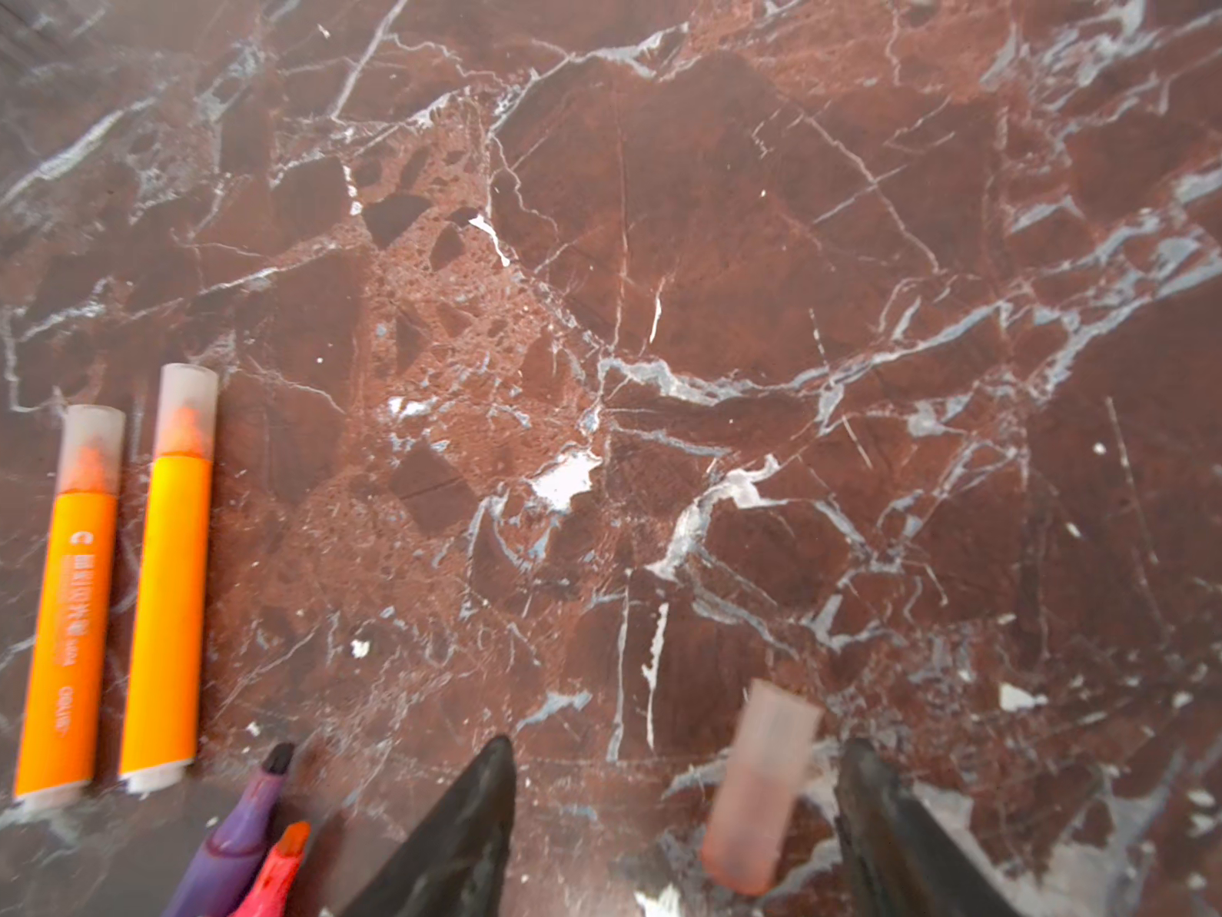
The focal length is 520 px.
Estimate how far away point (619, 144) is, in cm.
17.8
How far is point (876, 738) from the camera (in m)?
0.11
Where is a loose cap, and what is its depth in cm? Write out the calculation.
Location: (757, 790)
Opposite edges: (722, 778), (795, 801)
Span in the image = √((795 − 722)² + (801 − 778)²) = 77 px
Real span ≈ 1.7 cm
Depth = focal length × real span / span in the image = 520 × 1.7 / 77 = 11.5 cm
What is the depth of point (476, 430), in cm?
16.4
